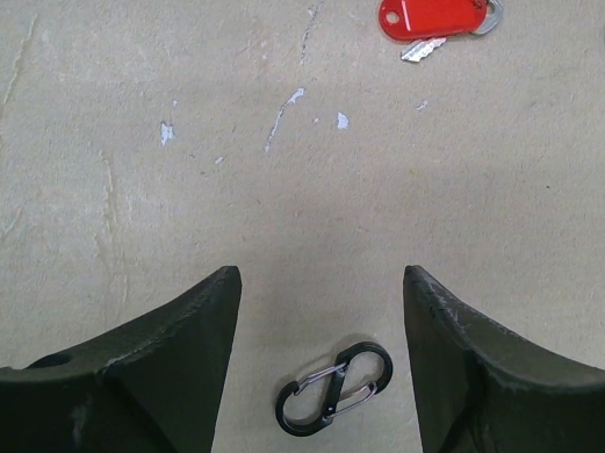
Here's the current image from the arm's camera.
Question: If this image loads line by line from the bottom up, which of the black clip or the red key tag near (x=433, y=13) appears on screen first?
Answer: the black clip

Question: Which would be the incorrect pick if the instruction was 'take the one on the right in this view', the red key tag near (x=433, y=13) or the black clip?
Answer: the black clip

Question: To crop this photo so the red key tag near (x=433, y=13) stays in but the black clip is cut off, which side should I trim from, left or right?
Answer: left

